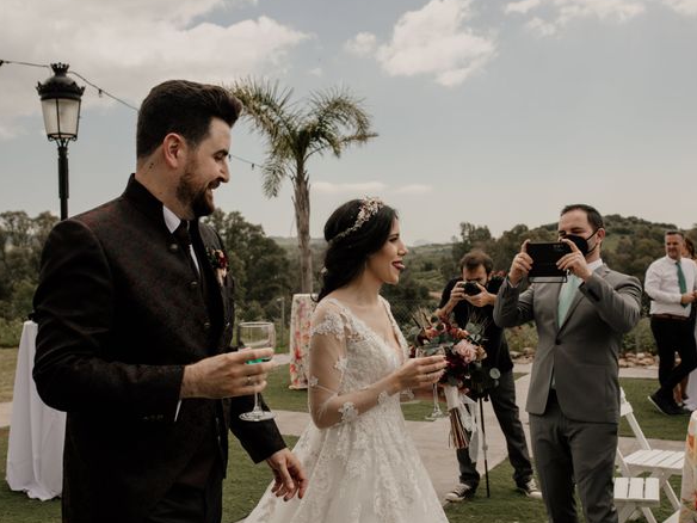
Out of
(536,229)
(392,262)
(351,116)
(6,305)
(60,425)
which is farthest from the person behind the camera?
(6,305)

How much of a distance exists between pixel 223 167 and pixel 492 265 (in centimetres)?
509

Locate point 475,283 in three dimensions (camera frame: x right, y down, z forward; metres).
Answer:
(1.09, 0.19, 6.09)

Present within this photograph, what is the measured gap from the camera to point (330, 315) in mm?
3491

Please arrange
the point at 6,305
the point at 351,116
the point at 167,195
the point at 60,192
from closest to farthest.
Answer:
the point at 167,195 → the point at 60,192 → the point at 351,116 → the point at 6,305

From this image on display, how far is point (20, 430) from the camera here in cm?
686

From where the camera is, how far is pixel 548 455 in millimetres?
4260

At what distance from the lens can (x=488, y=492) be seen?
618 cm

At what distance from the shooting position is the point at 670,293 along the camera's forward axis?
385 inches

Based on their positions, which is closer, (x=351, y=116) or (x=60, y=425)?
(x=60, y=425)

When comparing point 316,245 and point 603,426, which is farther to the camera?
point 316,245

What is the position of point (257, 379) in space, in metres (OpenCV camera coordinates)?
(-0.25, 0.32, 1.94)

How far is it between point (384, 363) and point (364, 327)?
0.20 metres

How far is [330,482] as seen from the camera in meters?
3.35

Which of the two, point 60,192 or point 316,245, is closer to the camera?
point 60,192

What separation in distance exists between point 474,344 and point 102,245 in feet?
8.99

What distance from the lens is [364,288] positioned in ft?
12.2

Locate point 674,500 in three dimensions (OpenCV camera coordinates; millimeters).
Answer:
(2513, 1842, 5433)

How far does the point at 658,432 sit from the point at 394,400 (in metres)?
6.30

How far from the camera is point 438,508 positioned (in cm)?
332

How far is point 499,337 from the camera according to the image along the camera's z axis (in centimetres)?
661

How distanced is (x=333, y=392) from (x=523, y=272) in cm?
162

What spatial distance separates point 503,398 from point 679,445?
9.12ft
